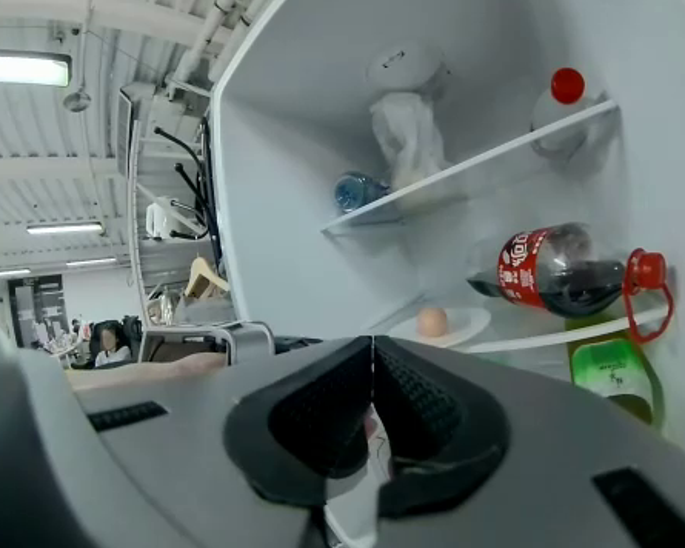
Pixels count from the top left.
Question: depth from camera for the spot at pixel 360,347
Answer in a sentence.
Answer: The spot at pixel 360,347 lies at roughly 10.3 centimeters from the camera.

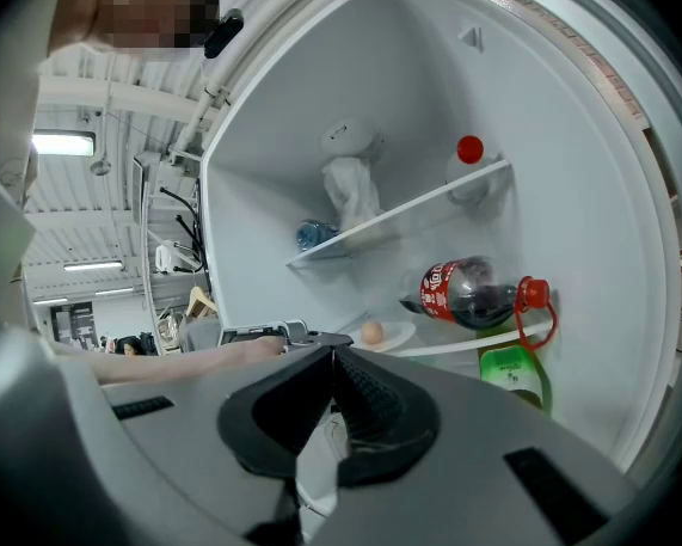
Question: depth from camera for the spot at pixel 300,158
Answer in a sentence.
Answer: The spot at pixel 300,158 lies at roughly 34.3 centimeters from the camera.

